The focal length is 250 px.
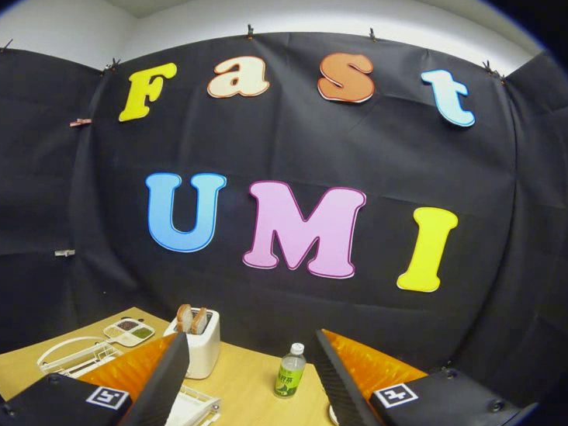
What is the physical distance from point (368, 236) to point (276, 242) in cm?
27.0

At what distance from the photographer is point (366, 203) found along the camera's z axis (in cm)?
70.4

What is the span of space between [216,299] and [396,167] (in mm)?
741

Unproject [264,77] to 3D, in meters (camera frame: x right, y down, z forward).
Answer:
(-0.049, -0.523, 0.737)

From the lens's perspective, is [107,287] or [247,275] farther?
[107,287]

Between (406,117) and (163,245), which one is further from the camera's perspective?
(163,245)

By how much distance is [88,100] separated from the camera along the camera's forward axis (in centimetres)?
86.2

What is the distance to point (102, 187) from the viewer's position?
0.874m

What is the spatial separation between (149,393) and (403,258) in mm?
753

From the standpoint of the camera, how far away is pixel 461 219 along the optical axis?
0.657 metres

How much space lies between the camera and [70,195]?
0.843 m

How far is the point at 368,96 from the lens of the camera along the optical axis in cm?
68.8

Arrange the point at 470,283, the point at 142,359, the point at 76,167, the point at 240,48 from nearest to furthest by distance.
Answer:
1. the point at 142,359
2. the point at 470,283
3. the point at 240,48
4. the point at 76,167

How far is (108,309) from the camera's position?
0.903 meters

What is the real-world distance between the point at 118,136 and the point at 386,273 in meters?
1.150

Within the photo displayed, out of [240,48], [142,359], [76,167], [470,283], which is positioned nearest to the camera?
[142,359]

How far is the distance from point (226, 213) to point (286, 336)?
0.500m

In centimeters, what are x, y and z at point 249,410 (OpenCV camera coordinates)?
(-6.5, 52.8, 41.9)

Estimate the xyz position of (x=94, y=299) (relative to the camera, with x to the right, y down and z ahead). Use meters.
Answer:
(-0.868, 0.446, 0.866)

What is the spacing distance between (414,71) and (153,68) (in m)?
1.016

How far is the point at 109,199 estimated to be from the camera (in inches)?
34.14

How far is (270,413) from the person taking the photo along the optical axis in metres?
0.411
